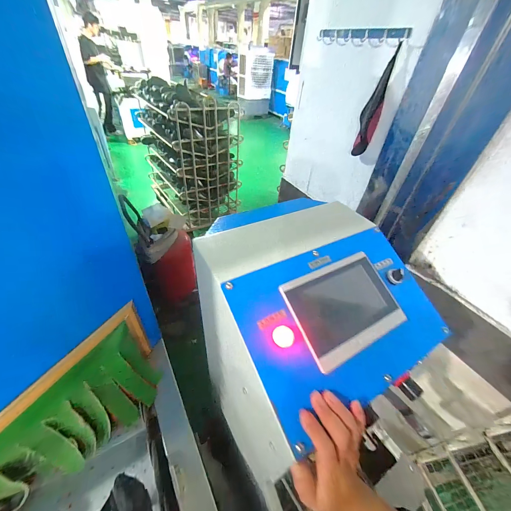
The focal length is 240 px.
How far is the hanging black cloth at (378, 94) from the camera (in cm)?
92.3
